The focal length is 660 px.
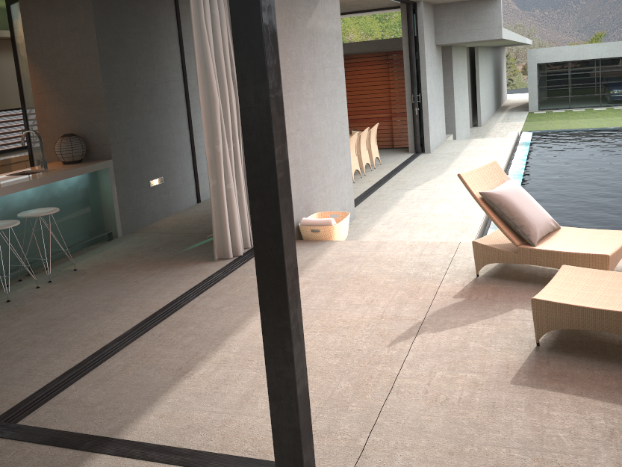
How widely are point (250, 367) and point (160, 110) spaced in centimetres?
513

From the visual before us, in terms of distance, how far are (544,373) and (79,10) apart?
6.03 m

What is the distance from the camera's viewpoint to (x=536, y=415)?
328cm

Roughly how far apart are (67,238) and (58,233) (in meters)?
0.15

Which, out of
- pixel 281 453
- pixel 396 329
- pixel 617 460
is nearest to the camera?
pixel 281 453

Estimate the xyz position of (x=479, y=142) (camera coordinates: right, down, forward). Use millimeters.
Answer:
(3972, -2157, 15560)

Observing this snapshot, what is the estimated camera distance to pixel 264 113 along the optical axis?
233 centimetres

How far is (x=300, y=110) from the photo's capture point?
6990 millimetres

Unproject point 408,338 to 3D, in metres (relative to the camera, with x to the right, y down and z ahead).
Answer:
(0.62, 0.66, 4.27)

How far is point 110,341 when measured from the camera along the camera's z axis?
4544 mm

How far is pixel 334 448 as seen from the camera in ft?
10.3

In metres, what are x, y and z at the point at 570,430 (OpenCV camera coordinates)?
(1.19, 0.90, 3.14)

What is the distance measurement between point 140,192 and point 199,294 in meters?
2.95

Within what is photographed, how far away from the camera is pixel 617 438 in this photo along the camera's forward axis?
3.05m

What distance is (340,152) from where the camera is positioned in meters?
8.30

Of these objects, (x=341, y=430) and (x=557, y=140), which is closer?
(x=341, y=430)

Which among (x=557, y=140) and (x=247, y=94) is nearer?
(x=247, y=94)

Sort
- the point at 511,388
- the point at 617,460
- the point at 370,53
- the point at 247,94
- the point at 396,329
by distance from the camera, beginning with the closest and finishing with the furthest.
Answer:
the point at 247,94 → the point at 617,460 → the point at 511,388 → the point at 396,329 → the point at 370,53

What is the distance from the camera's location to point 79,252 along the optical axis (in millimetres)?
7033

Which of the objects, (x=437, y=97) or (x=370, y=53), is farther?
(x=370, y=53)

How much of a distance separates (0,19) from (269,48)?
8.42 m

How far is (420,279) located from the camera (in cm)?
535

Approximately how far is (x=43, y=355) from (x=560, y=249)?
370 cm
